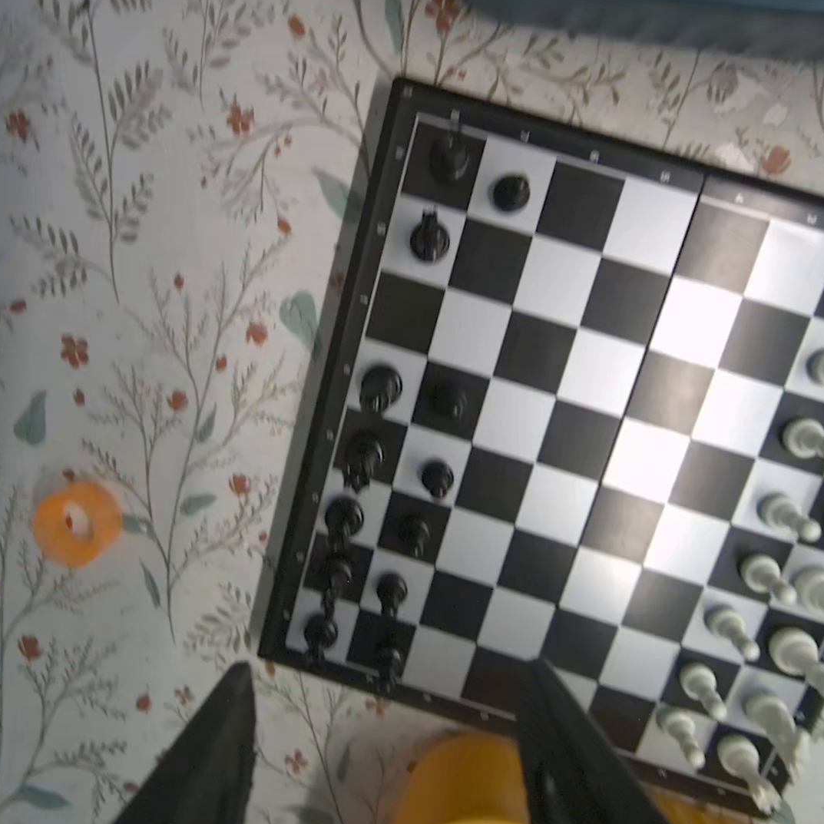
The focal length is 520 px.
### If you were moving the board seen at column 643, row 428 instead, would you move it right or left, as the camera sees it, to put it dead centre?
left

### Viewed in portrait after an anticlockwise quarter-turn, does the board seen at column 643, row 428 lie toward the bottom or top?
top

